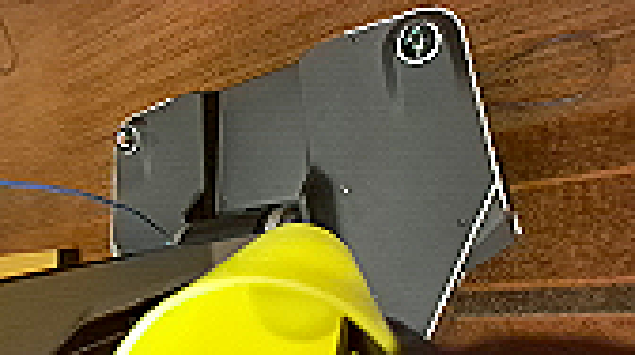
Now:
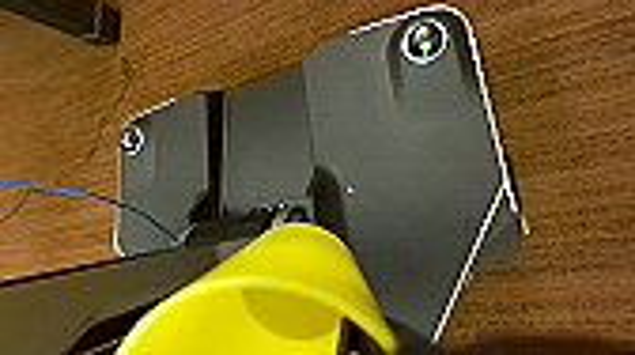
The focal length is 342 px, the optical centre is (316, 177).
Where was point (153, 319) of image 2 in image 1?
on the gripper
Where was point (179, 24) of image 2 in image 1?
out of view
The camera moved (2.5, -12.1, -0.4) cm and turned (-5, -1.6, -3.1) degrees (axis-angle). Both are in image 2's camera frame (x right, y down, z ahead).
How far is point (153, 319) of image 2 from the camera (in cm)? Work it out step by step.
Same point in image 1: it moves with the camera, so can't triangulate
Estimated depth: about 9.3 cm
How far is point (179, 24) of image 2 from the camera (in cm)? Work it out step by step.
Same point in image 1: out of view, so can't triangulate
Estimated depth: about 80.1 cm
